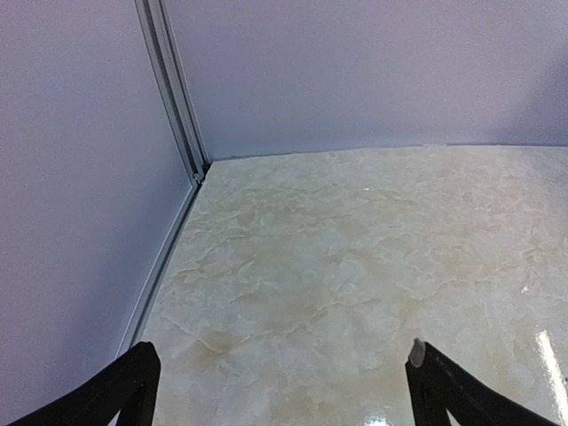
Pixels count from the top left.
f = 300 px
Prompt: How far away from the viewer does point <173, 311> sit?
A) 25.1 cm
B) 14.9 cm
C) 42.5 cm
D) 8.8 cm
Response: A

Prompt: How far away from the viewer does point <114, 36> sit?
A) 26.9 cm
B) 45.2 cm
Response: A

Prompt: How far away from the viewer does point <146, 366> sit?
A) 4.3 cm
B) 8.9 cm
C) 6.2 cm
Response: B

